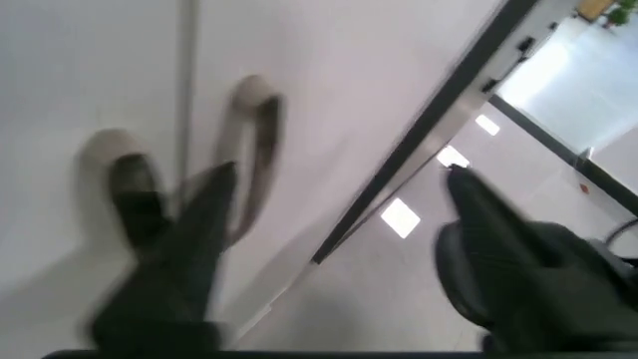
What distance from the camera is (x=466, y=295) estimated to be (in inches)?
9.30
